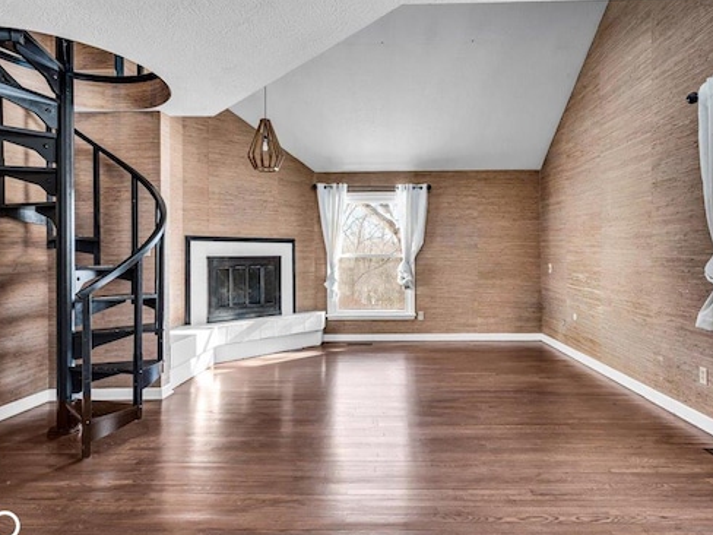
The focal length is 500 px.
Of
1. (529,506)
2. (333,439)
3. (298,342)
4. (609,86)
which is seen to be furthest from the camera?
(298,342)

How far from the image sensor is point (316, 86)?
19.0 feet

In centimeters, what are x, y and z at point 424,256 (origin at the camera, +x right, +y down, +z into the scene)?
(99, -16, 713)

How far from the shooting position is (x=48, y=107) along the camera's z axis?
3.55m

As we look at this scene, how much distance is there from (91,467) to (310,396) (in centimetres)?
177

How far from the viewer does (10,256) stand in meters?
4.01

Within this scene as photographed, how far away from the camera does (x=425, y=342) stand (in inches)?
275

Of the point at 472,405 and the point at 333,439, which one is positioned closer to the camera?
the point at 333,439

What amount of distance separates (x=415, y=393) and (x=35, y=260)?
3.36m

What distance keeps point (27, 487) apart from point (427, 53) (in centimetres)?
496

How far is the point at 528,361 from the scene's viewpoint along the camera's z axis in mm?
5590

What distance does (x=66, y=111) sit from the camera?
3.64 m

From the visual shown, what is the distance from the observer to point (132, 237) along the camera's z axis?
4182mm

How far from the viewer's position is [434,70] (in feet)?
18.0

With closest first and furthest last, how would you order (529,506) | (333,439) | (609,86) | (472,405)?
1. (529,506)
2. (333,439)
3. (472,405)
4. (609,86)

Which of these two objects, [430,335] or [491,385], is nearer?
[491,385]

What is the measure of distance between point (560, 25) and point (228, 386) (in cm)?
482

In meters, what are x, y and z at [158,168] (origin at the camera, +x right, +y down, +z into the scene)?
(-1.68, -0.84, 4.35)

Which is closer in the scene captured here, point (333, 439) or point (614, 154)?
point (333, 439)

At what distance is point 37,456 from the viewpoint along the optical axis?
3.16m

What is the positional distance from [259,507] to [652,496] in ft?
6.37

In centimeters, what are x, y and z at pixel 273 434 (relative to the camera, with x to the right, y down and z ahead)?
(-55, 114, 342)

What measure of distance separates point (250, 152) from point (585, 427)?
3588 millimetres
